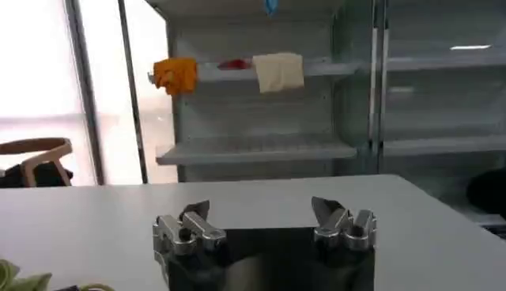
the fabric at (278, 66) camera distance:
109.3 cm
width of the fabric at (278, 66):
19.1 cm
